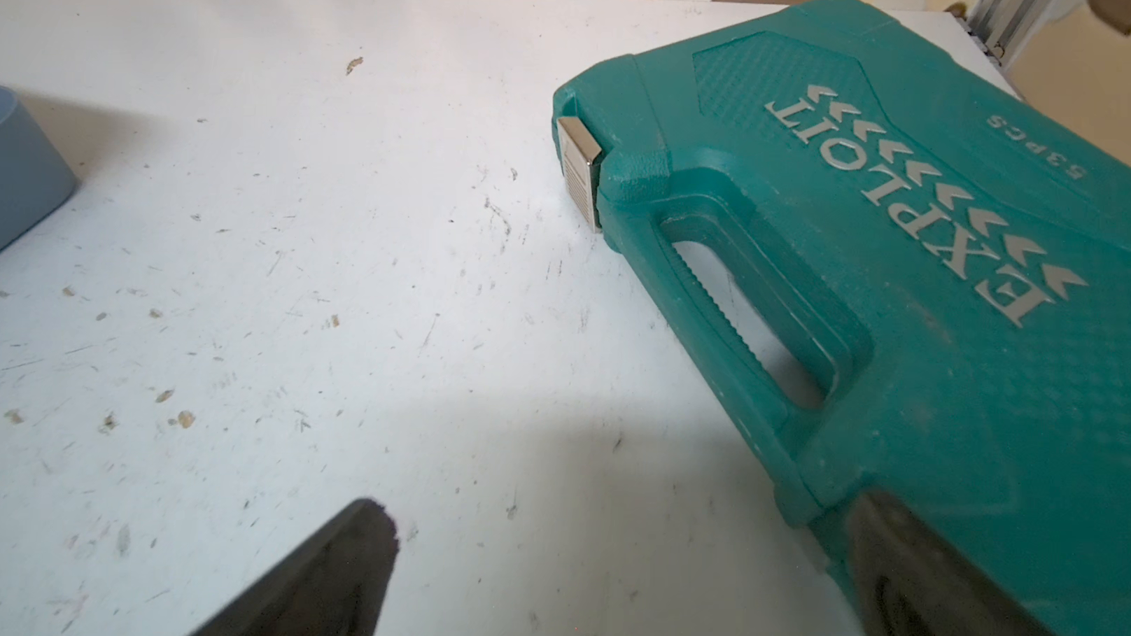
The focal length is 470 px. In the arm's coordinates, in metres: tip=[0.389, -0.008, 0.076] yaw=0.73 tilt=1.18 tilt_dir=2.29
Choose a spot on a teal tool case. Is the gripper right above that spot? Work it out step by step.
Teal tool case: at (983, 298)
Where the gripper would land: (608, 585)
Offset right in the picture ~ 0.115 m
Offset up in the picture ~ 0.064 m
Picture right, in the arm's axes = (cos(yaw), sin(yaw)) = (cos(0.73), sin(0.73)) = (0.745, 0.667)
Picture up, in the arm's axes = (-sin(yaw), cos(yaw)) = (-0.667, 0.745)
Move = offset right * picture right + offset up * picture up = 0.115 * (0.745, 0.667) + 0.064 * (-0.667, 0.745) = (0.043, 0.124) m
New position = tip + move = (0.389, -0.008) + (0.043, 0.124) = (0.432, 0.116) m
Length of the move = sqrt(0.043**2 + 0.124**2) = 0.131 m
Lined up (within 0.02 m)? 0.131 >= 0.02, so no
